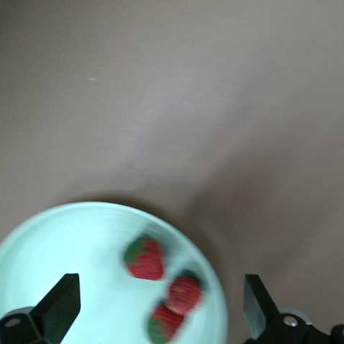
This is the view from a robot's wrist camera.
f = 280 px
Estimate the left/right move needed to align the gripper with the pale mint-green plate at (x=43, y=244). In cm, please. left 10.7 cm
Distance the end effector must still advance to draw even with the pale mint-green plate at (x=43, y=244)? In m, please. 0.071 m
